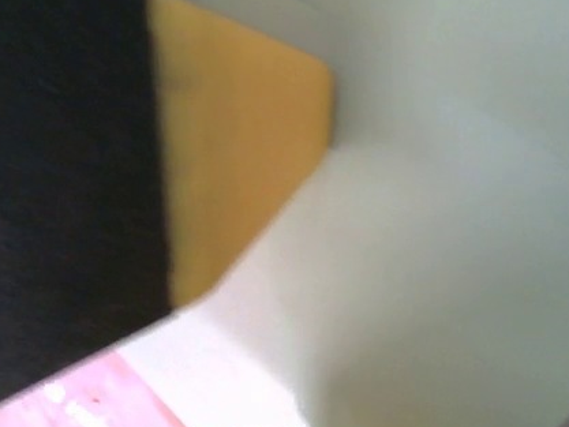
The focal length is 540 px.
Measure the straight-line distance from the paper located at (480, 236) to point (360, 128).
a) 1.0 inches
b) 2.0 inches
a)

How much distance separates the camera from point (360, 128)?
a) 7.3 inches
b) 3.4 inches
b)

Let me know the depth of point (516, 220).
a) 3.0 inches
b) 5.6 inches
a)

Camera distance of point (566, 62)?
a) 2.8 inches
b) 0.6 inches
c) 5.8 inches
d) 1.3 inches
a)

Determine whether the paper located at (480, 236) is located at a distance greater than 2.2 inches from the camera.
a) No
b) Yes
b)

